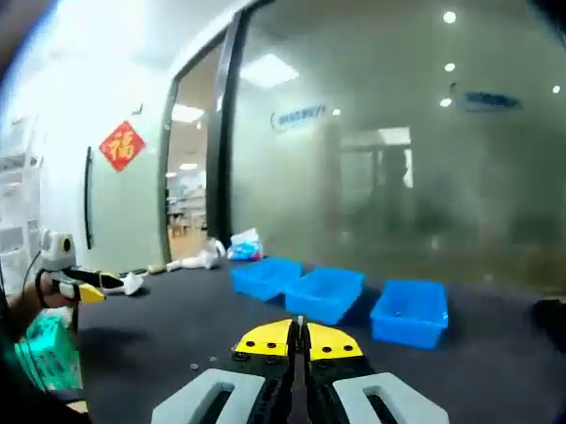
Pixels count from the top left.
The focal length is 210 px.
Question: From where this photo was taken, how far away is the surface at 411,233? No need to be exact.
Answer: approx. 48 cm

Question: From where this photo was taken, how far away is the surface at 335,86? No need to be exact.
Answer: approx. 59 cm

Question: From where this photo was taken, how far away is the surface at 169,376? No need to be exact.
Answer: approx. 18 cm

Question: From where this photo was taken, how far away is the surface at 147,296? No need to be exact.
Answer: approx. 41 cm

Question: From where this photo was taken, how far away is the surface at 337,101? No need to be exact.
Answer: approx. 59 cm

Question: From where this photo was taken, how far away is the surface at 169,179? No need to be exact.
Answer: approx. 163 cm

